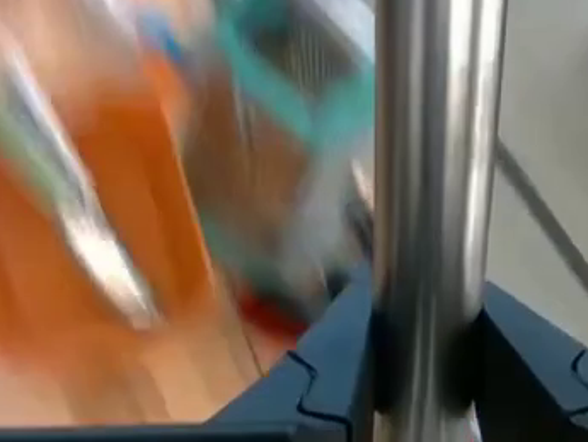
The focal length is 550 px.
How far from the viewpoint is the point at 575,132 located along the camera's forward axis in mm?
1983

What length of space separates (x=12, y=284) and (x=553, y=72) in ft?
7.175

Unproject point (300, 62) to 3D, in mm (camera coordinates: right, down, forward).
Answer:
(6, -105, 370)

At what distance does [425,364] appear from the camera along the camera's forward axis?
0.087 meters

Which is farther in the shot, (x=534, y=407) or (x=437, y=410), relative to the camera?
(x=437, y=410)

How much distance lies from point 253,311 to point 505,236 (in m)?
1.374

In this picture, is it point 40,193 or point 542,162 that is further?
point 542,162

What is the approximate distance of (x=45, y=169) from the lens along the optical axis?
42.1cm

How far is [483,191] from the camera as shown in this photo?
82 millimetres

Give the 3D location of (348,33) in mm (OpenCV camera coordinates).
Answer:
(32, -109, 320)

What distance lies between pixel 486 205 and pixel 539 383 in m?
0.028

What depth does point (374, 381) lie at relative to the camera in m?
0.094

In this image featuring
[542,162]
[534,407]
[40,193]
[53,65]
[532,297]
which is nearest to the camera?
[534,407]

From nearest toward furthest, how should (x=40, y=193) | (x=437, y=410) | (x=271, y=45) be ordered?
1. (x=437, y=410)
2. (x=271, y=45)
3. (x=40, y=193)

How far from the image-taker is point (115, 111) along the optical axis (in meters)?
0.465

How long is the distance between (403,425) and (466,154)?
1.84 inches

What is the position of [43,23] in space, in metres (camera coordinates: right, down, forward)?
(-0.237, -0.190, 0.568)

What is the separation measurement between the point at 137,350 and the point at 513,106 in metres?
1.850

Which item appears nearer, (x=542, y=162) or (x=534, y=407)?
(x=534, y=407)

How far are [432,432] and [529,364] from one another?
28 mm

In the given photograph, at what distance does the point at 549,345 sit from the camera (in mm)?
74

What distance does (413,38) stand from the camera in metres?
0.074

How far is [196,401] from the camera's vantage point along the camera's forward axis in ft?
1.437
